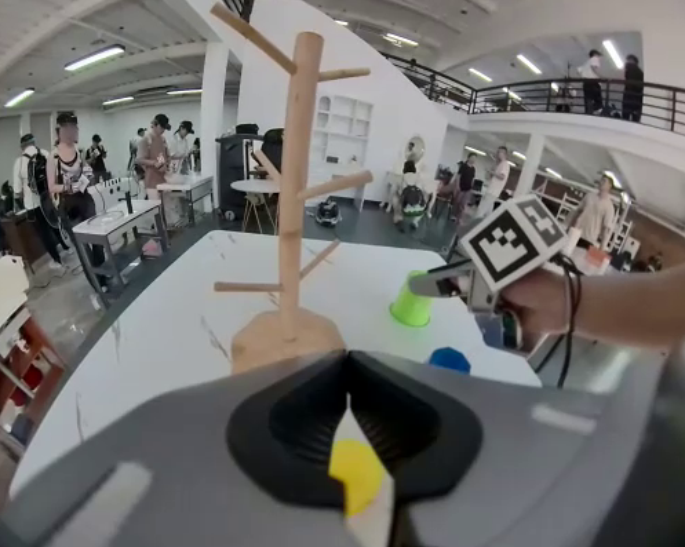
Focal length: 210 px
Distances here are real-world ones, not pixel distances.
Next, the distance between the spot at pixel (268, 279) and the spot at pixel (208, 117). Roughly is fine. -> 3.0 m
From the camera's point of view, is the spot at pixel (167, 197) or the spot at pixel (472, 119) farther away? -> the spot at pixel (472, 119)
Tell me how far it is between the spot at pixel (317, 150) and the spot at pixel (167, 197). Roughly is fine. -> 2.4 m
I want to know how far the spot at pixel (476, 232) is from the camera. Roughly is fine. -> 0.2 m
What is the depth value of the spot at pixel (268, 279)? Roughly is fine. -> 0.4 m
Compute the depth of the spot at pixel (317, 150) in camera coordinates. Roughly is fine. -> 3.1 m
